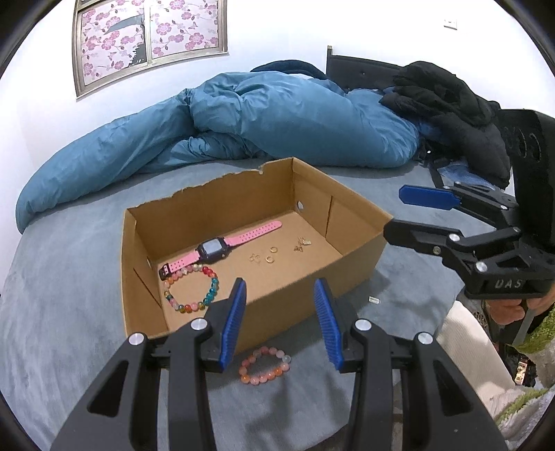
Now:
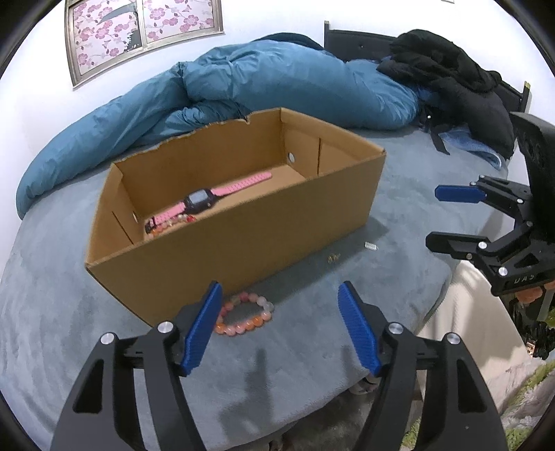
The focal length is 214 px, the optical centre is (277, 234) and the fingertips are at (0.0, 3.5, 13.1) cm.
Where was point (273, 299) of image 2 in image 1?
[290, 352]
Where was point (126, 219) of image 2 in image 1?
[142, 268]
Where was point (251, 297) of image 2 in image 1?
[271, 351]
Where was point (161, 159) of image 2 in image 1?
[174, 206]
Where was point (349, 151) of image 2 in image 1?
[361, 214]
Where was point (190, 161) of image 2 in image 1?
[204, 210]
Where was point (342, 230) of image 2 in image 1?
[349, 285]
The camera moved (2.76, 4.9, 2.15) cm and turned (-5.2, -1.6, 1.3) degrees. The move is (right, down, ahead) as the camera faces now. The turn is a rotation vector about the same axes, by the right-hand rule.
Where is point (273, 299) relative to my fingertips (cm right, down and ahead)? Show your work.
Same point in image 1: (290, 352)
Lens distortion: too large to triangulate
Estimated depth ≈ 20.7 cm
Right of the camera ≈ -0.4 cm
Down from the camera ≈ 6.5 cm
From the fingertips = (right, down, depth) - fingertips = (-0.4, 6.5, 20.7) - (0.0, 3.5, 13.1) = (-0.4, 3.0, 7.6) cm
If I closed now, would that point be between the fingertips? no
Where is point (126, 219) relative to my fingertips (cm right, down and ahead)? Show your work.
Same point in image 1: (142, 268)
Lens distortion: too large to triangulate
Estimated depth ≈ 22.8 cm
Right of the camera ≈ -19.9 cm
Down from the camera ≈ -2.0 cm
From the fingertips = (right, down, depth) - fingertips = (-19.9, -2.0, 22.8) - (0.0, 3.5, 13.1) = (-19.9, -5.5, 9.7) cm
If I closed now, would that point be between the fingertips? no
